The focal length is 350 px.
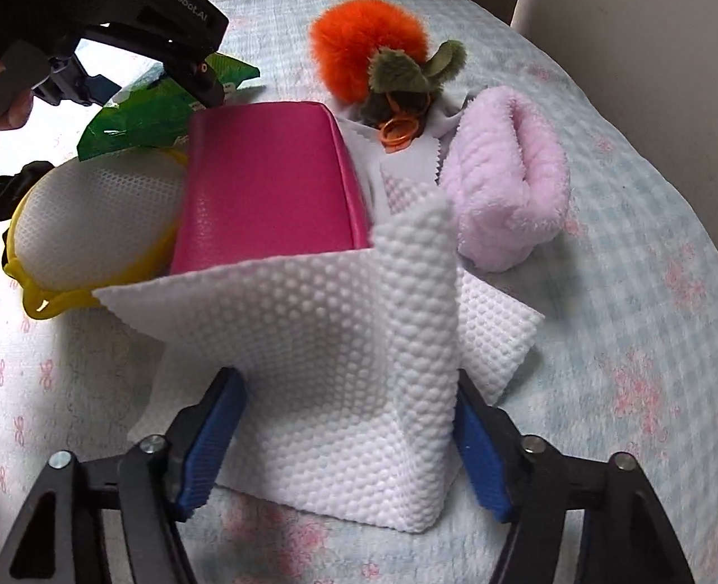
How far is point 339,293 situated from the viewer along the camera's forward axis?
90mm

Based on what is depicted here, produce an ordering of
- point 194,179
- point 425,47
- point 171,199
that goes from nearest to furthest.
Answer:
1. point 194,179
2. point 171,199
3. point 425,47

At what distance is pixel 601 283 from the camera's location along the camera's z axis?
0.149 m

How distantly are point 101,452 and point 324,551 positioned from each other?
0.334ft

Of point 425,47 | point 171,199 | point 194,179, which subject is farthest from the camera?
point 425,47

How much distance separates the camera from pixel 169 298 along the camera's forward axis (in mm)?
83

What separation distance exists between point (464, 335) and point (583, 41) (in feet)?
1.771

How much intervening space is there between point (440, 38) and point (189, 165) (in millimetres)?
271

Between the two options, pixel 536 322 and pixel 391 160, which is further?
pixel 391 160

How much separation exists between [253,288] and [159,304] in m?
0.029

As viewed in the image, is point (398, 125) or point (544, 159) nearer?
point (544, 159)

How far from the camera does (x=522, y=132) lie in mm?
126

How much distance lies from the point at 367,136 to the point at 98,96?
171 millimetres

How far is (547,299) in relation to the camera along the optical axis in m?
0.144

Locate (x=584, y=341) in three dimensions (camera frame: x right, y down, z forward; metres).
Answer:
(0.106, 0.023, 0.136)

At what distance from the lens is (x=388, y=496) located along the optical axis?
0.100m

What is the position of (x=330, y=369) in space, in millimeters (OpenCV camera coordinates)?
(-9, 24, 103)

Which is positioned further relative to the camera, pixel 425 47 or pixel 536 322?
pixel 425 47

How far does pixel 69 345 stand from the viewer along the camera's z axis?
12.4cm

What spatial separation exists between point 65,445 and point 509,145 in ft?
0.764

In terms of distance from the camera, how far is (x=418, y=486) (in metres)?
0.093

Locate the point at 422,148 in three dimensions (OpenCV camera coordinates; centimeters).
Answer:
(3.3, -7.3, 16.3)

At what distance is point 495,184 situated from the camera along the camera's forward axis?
114 millimetres
